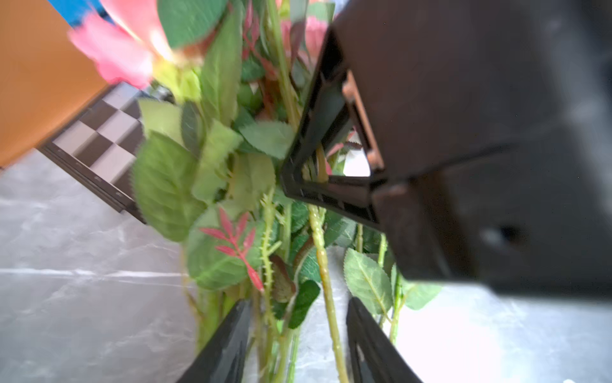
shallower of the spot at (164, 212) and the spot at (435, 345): The spot at (164, 212)
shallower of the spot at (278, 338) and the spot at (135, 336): The spot at (278, 338)
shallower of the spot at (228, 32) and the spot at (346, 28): The spot at (346, 28)
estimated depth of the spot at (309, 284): 145 millimetres
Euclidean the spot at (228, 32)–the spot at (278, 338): 155 millimetres
